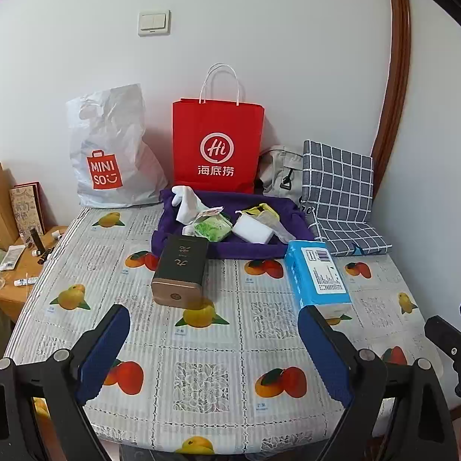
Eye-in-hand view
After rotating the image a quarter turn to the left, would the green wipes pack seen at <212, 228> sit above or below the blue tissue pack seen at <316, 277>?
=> below
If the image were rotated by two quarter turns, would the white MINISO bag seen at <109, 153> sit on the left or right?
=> right
